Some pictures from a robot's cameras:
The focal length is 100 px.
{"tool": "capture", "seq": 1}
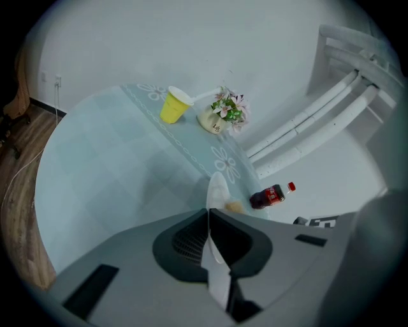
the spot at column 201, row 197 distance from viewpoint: 185 mm.
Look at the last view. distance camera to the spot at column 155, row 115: 219 mm.
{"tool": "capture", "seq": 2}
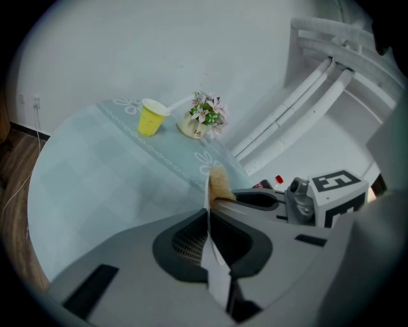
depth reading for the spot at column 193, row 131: 364 mm.
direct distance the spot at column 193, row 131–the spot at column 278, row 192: 335 mm.
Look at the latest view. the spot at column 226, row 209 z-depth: 114 mm.
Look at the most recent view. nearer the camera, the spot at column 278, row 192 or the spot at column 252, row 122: The spot at column 278, row 192.
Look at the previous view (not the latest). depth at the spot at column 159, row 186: 141 mm.
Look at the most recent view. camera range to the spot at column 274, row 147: 521 mm.
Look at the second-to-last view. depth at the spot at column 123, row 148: 126 mm.
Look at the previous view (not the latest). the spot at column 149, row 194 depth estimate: 124 mm.
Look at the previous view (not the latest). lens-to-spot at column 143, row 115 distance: 190 mm.
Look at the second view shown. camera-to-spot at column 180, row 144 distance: 307 mm.
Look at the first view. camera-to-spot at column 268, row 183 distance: 679 mm.
